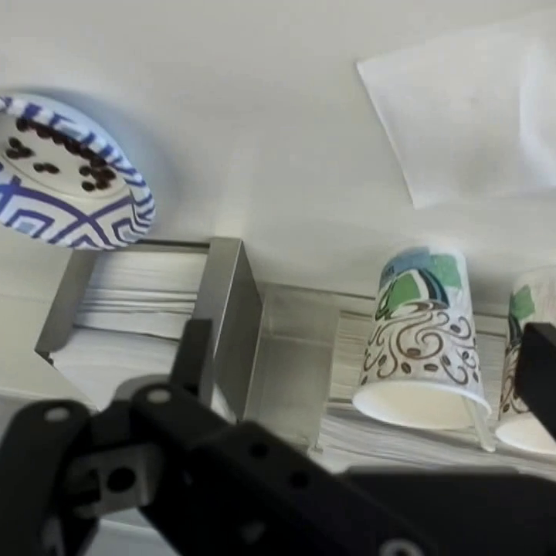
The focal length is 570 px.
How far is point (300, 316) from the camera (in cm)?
54.2
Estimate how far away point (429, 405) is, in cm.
38.4
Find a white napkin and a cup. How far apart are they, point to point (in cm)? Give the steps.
White napkin: at (508, 101), depth ≈ 28.5 cm
Cup: at (418, 392), depth ≈ 37.2 cm
Offset across the image ≈ 16.5 cm
Depth offset = 37.2 − 28.5 = 8.7 cm
Distance = √(offset across the image² + depth offset²) = √(16.5² + 8.7²) = 18.7 cm
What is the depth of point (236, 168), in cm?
36.7
